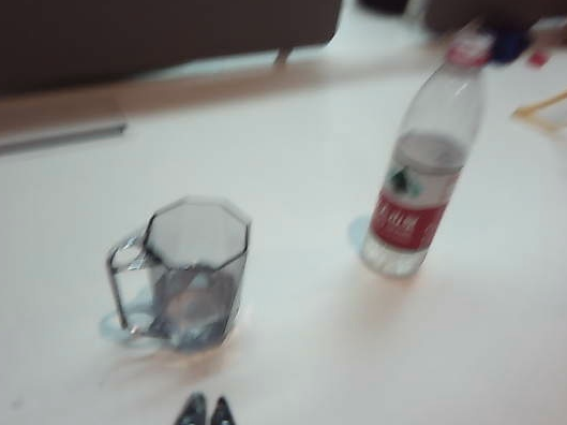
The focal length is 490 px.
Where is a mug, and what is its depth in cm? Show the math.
Position in the image: (191, 246)
Endpoints: (163, 338), (186, 197)
Apparent size = √((186 − 163)² + (338 − 197)²) = 143 px
Real size ≈ 11.7 cm
Depth = focal length × real size ÷ apparent size = 490 × 11.7 ÷ 143 = 40.1 cm
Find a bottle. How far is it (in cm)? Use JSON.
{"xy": [442, 119], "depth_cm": 39.4}
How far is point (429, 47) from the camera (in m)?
1.001
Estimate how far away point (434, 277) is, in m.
0.498
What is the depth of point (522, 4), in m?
1.043
